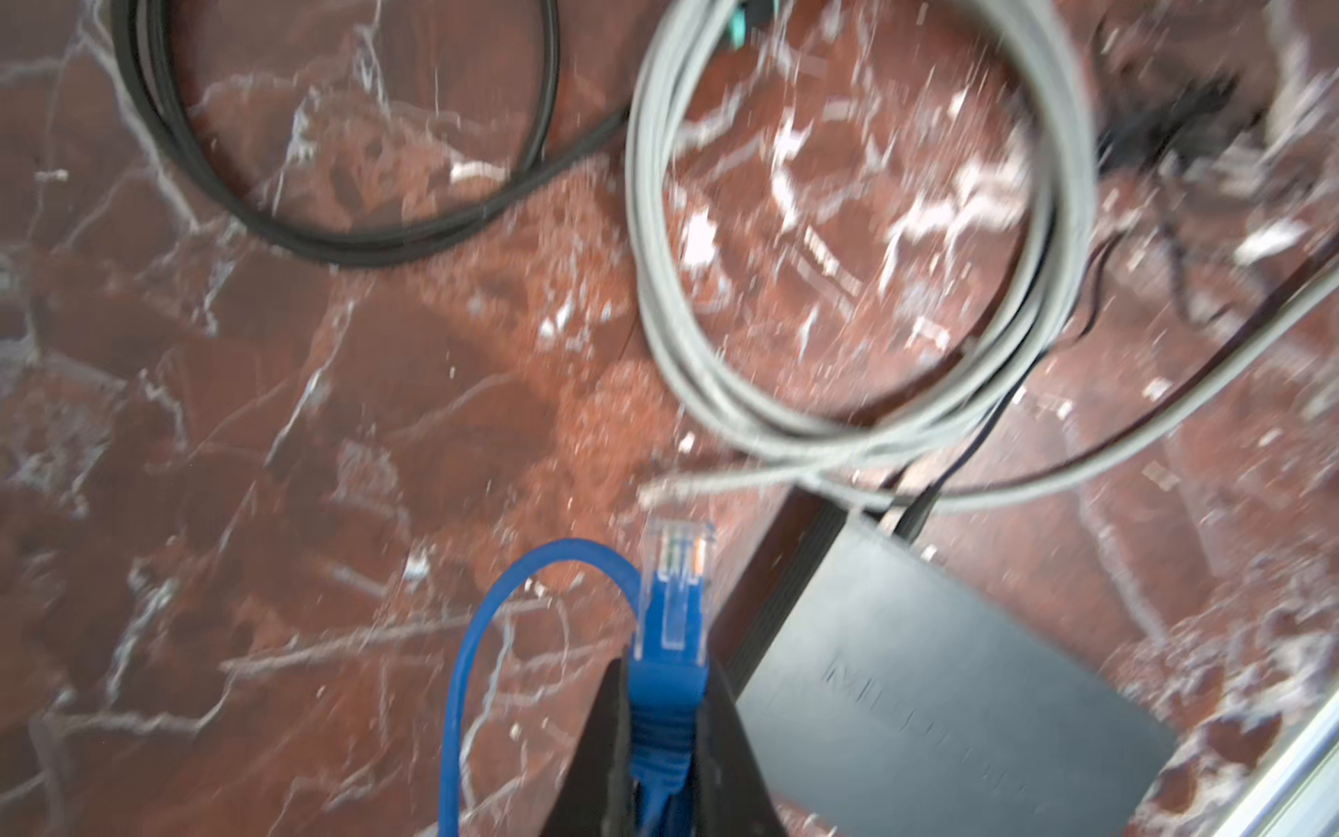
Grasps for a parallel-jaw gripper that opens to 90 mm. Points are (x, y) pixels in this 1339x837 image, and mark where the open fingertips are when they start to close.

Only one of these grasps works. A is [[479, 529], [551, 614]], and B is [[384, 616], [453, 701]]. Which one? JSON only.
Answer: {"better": "A", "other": "off_balance"}

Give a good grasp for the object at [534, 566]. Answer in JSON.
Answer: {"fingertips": [[490, 543], [540, 601]]}

